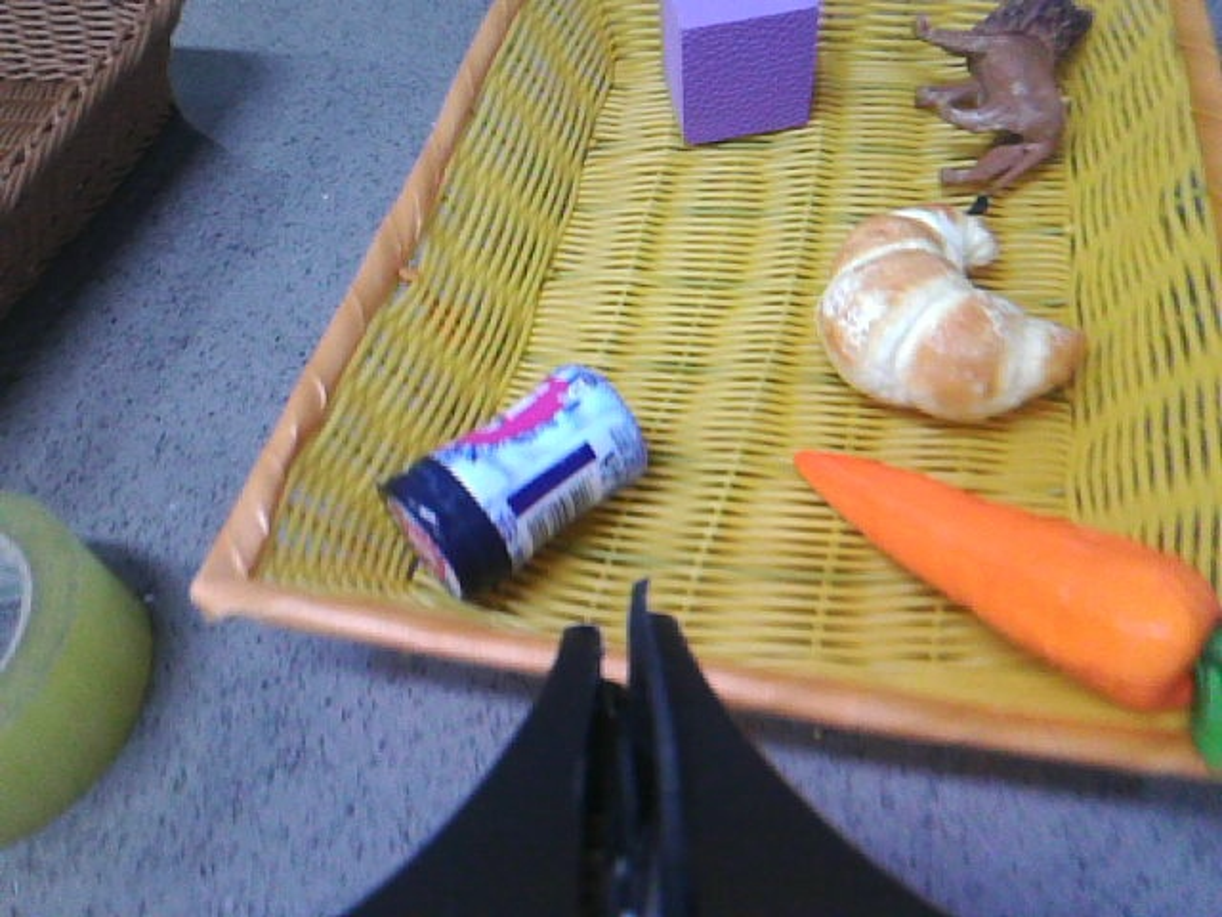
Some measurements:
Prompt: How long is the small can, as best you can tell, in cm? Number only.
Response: 8.2

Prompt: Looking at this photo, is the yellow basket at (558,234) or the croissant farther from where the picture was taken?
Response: yellow basket

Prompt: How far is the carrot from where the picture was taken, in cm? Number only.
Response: 23.4

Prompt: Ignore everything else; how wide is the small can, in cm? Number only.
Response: 4.1

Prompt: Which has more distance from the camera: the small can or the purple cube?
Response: purple cube

